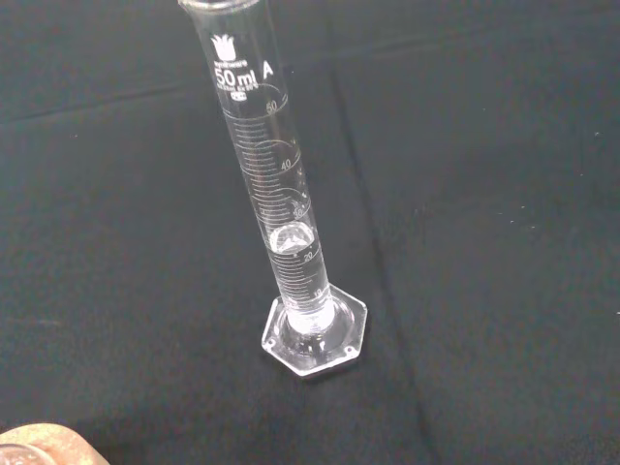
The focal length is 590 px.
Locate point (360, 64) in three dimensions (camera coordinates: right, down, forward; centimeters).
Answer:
(4.4, -15.3, 53.7)

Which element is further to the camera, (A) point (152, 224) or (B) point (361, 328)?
(A) point (152, 224)

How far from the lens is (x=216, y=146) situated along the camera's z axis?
0.480 m

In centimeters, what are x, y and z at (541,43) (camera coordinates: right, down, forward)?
(19.7, -16.4, 51.5)

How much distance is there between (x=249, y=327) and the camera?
1.135ft

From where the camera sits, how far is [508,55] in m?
0.509

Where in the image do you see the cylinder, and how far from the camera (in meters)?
(282,209), 0.260 meters

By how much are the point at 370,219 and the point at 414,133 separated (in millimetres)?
97

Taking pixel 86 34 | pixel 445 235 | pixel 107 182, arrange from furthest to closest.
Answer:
pixel 86 34
pixel 107 182
pixel 445 235

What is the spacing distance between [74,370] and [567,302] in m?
0.280

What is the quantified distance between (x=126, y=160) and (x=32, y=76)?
217 mm

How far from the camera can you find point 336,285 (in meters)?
0.358

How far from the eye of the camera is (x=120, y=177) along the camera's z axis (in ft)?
1.543

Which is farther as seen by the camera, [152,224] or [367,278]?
[152,224]

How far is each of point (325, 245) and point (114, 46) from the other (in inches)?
15.50

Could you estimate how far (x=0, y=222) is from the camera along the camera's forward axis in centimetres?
45.3

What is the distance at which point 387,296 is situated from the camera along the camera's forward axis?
346 mm

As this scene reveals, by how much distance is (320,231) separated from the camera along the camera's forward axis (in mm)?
394
